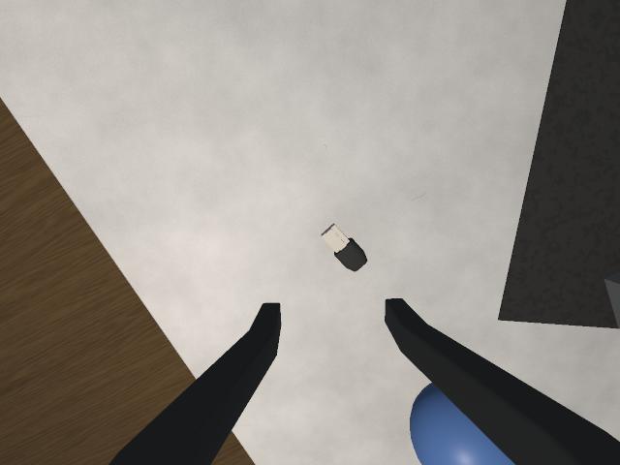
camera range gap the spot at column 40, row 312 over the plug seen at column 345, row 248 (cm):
94.0
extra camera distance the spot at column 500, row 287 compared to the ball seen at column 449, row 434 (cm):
4.0
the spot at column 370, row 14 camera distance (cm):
17.8
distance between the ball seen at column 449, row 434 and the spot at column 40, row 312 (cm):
147.0
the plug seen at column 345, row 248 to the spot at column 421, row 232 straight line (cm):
5.6
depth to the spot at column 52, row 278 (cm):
110.7
